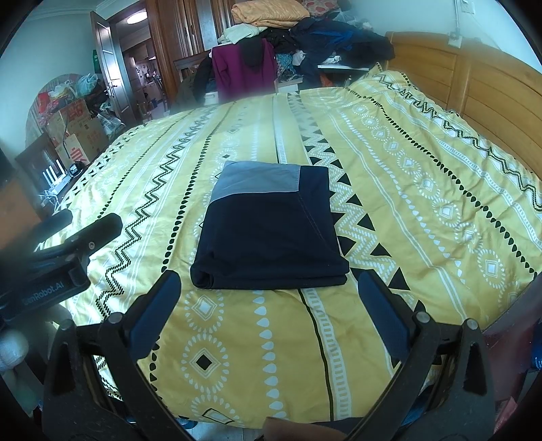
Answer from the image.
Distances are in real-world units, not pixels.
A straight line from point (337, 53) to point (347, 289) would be 1491 mm long.
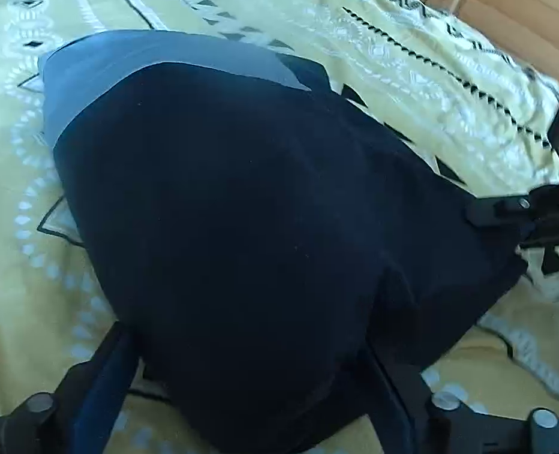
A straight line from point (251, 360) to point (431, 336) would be 100 mm long.
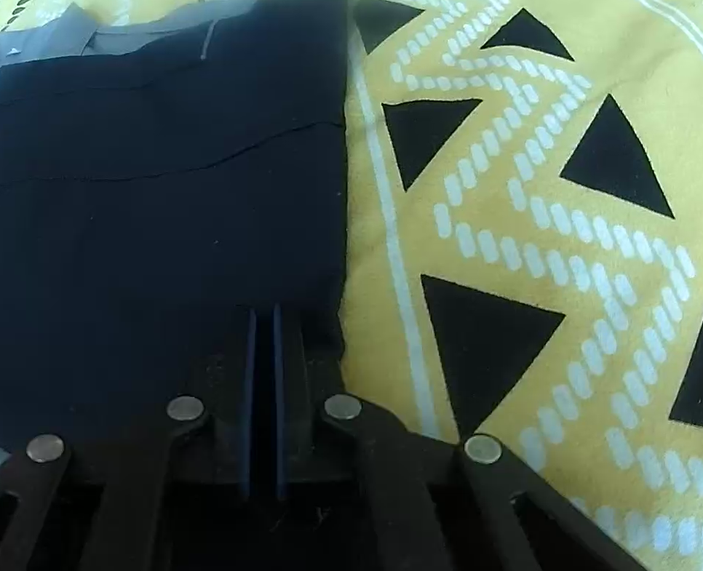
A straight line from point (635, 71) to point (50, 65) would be 289 mm long.
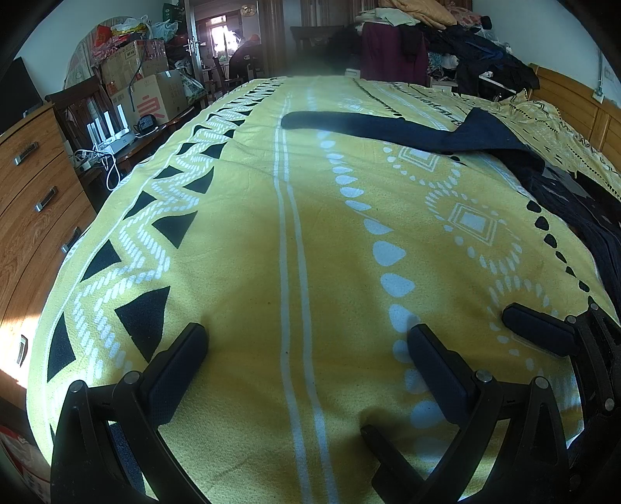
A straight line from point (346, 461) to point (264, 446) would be 38 mm long.
